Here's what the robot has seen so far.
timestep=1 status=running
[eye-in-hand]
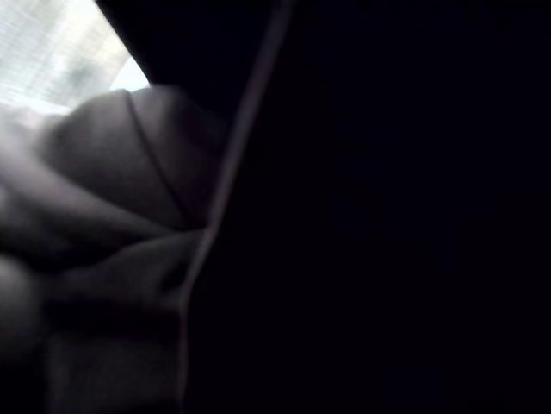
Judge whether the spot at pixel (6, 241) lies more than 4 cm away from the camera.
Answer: Yes.
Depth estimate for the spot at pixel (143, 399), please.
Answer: Roughly 7.2 cm.
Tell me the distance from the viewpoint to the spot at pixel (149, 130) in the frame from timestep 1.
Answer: Roughly 7.9 cm.
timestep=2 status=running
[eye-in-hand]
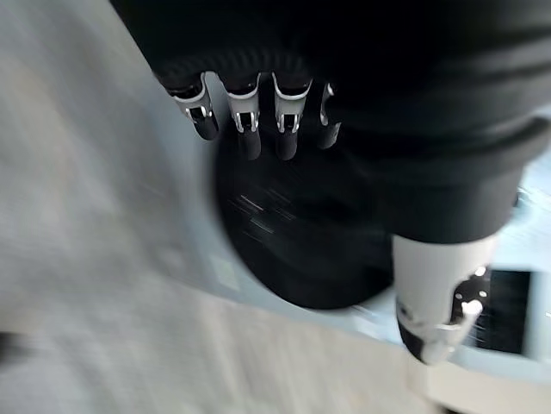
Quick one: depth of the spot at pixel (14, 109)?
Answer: Roughly 45.5 cm.
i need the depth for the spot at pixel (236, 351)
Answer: Roughly 94.2 cm.
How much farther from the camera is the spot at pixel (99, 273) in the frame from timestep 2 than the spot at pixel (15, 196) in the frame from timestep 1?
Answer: 51.2 cm.
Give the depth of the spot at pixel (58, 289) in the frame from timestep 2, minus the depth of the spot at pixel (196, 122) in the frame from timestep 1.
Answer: 44.7 cm.
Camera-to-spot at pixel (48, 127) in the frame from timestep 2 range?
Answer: Roughly 49.7 cm.
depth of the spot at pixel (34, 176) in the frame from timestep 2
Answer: Roughly 48.7 cm.
